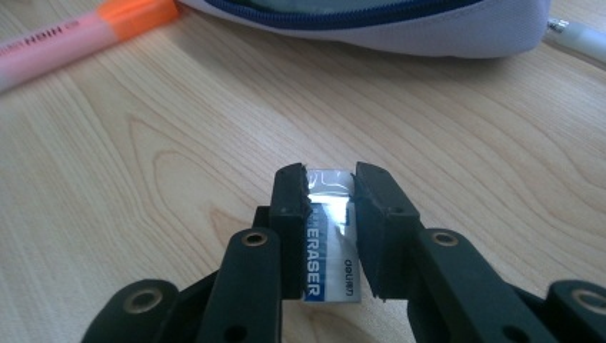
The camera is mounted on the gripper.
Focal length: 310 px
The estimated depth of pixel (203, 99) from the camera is sixteen centimetres.
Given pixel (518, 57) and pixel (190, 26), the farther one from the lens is pixel (190, 26).
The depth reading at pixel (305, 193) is nine centimetres.
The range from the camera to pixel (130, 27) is eighteen centimetres.
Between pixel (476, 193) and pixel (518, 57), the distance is nine centimetres.
